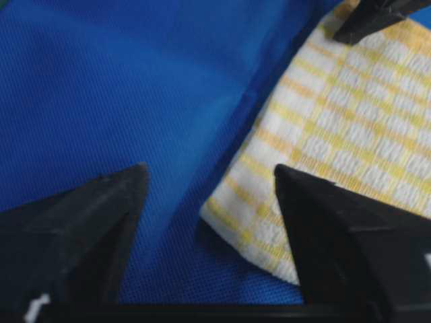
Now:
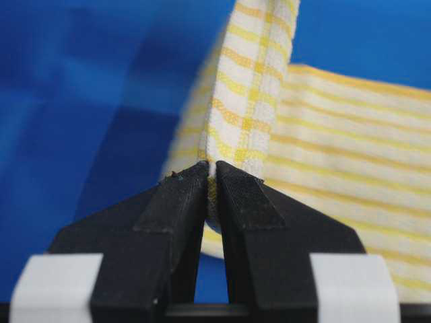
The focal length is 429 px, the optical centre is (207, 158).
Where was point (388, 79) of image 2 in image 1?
out of view
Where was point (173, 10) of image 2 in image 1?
out of view
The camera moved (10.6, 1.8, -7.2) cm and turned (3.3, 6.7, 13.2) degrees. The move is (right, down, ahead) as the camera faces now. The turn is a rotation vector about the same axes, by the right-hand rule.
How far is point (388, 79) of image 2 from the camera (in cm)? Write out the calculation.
In image 1: out of view, so can't triangulate
Depth ≈ 28.1 cm
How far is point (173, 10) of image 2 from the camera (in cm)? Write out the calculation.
In image 1: out of view, so can't triangulate
Depth ≈ 30.4 cm
